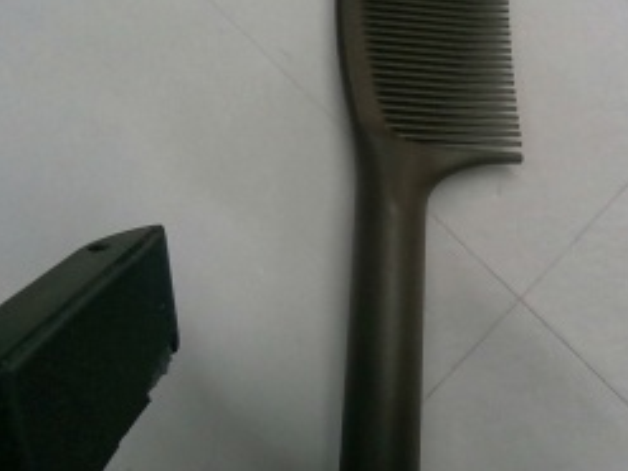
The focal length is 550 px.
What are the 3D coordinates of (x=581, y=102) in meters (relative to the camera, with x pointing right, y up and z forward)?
(0.078, 0.039, 0.150)

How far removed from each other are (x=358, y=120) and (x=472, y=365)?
7.2 centimetres

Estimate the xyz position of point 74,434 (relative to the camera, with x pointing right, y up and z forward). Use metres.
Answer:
(-0.028, -0.024, 0.072)

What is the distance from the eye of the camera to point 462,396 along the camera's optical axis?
0.141 meters

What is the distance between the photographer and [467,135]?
0.145m

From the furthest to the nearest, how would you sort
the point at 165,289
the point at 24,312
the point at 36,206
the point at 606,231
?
1. the point at 36,206
2. the point at 606,231
3. the point at 165,289
4. the point at 24,312

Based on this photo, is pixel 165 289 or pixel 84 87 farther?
pixel 84 87

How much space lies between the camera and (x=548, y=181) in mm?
148

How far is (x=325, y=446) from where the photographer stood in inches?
5.68

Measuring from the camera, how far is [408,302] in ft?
0.447

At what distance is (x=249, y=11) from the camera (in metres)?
0.168

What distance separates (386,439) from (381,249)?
4.5 centimetres

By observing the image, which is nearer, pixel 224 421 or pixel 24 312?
pixel 24 312

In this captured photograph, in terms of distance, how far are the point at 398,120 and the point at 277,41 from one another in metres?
0.047

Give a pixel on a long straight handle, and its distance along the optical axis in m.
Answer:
(383, 330), 0.135 m

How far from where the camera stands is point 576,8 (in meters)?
0.155

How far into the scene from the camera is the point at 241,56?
0.165m

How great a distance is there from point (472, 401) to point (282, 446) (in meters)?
0.050
